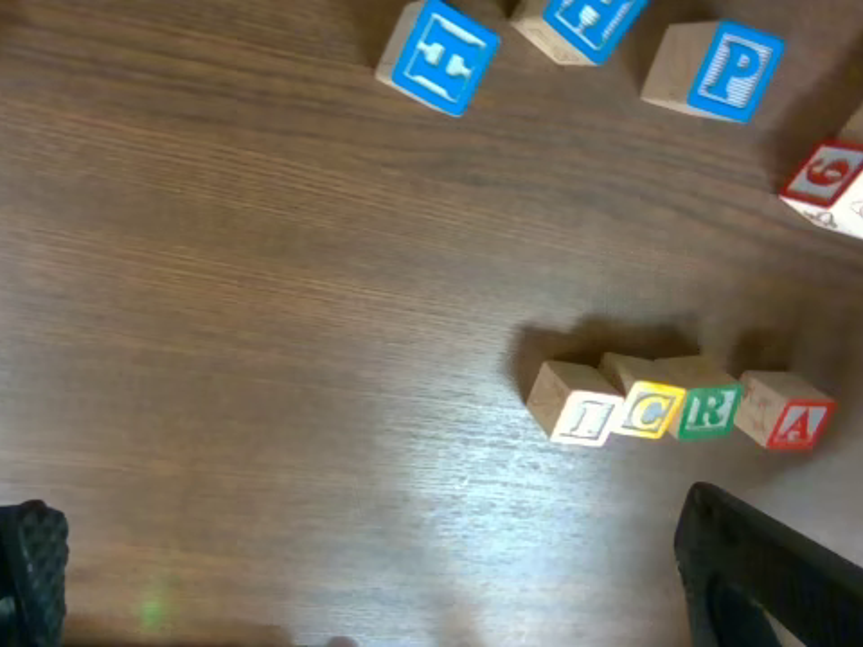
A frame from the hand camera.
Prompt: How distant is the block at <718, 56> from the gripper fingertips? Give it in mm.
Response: approximately 227 millimetres

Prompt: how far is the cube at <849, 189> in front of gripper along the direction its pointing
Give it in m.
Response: approximately 0.177 metres

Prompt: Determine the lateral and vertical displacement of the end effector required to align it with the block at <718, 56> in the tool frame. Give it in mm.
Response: right 137 millimetres, up 67 millimetres

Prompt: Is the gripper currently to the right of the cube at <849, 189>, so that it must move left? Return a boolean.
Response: false

